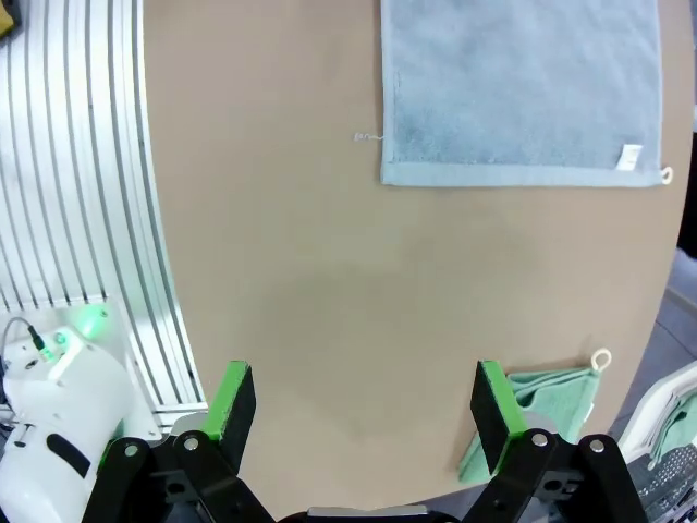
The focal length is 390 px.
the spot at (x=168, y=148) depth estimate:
264 mm
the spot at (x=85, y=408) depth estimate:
368 mm
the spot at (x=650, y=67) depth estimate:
302 mm
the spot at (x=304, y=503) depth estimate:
446 mm
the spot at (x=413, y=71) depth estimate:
274 mm
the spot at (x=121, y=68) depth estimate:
336 mm
